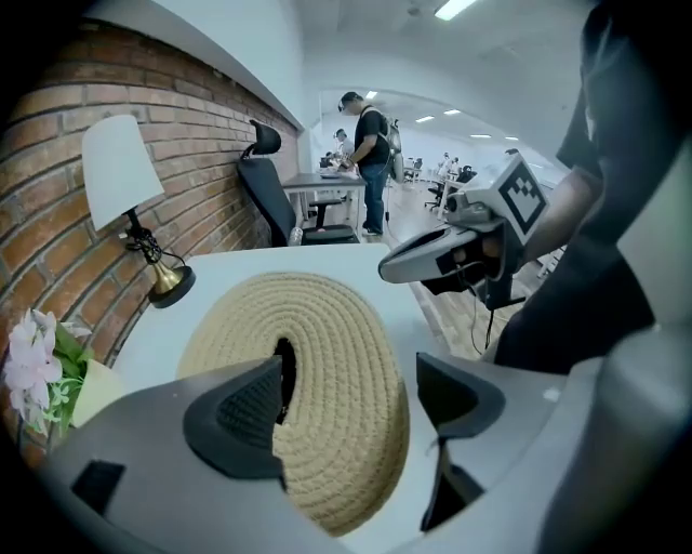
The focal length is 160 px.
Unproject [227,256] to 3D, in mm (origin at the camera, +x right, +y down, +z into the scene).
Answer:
(-337, -53, 389)

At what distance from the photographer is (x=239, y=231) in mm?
738

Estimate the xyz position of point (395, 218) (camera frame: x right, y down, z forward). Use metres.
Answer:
(0.791, -1.014, 2.714)

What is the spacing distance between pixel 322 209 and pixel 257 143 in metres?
0.694

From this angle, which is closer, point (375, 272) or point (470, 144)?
point (375, 272)

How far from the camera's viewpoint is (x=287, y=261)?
373mm

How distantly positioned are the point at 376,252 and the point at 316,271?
0.162 m

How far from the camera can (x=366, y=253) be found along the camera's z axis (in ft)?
1.331

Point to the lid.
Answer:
(335,356)

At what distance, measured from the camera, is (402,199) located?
3.684 m

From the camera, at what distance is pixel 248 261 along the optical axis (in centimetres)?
37.4

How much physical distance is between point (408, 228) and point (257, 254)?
2405mm

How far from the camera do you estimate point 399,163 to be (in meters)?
1.637

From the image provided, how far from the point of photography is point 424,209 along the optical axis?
3.207 m

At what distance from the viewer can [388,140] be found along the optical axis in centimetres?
149.8

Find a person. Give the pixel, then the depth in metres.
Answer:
(372,142), 1.474 metres

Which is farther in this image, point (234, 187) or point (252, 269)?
point (234, 187)

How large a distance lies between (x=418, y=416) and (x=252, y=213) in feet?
3.685

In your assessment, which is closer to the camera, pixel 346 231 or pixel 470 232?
pixel 470 232
